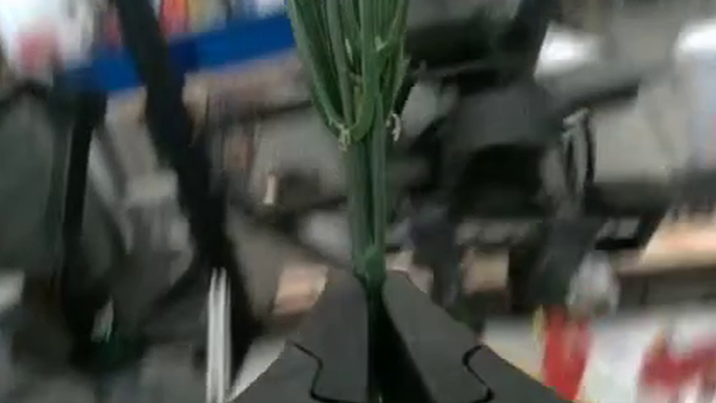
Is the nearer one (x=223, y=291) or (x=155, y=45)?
(x=155, y=45)

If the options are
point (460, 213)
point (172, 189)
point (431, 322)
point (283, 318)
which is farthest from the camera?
point (283, 318)

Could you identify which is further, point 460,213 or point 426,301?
point 460,213

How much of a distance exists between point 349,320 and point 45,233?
718 mm

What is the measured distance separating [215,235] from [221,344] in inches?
5.00

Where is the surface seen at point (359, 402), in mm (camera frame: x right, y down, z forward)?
(0, 22, 61)

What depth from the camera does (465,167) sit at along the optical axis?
1.113 feet

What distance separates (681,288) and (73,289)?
0.74 meters

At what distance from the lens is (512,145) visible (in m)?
0.33

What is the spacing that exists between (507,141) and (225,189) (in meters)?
0.38

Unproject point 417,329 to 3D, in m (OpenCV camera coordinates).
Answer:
(0.008, 0.018, 0.079)

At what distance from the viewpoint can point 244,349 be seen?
68.6cm

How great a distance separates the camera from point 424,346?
0.07 metres

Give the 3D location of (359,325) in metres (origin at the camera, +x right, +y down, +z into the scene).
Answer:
(0.000, 0.018, 0.080)

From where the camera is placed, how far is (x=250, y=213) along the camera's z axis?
2.069 ft

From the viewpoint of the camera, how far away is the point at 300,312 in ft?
2.34

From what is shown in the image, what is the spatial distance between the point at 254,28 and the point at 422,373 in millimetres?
2411

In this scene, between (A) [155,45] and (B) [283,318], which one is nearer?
(A) [155,45]

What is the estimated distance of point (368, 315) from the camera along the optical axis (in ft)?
0.28

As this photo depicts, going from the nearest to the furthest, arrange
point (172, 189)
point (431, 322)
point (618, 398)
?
point (431, 322)
point (618, 398)
point (172, 189)

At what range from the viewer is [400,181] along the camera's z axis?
0.35 meters

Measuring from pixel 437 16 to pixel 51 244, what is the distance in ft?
1.92

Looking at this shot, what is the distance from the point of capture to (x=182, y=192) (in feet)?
2.01
